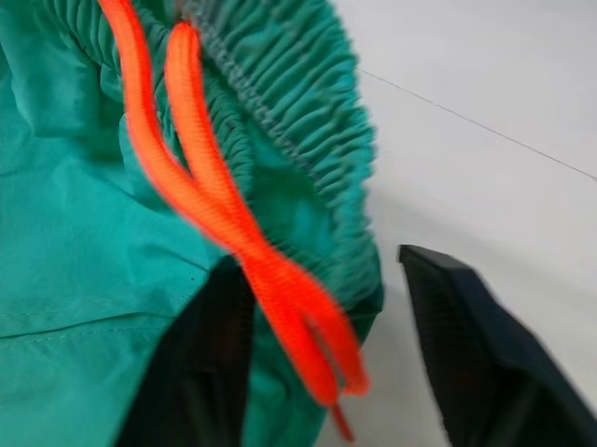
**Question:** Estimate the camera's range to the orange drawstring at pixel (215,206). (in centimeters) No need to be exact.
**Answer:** about 7 cm

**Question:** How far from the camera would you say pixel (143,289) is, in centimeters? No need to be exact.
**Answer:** about 11 cm

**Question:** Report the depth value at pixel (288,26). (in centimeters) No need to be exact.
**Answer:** about 7 cm

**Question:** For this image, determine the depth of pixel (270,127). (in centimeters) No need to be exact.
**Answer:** about 8 cm

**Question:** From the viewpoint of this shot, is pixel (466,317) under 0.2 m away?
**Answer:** yes

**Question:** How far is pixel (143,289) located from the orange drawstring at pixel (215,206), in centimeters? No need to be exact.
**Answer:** about 5 cm

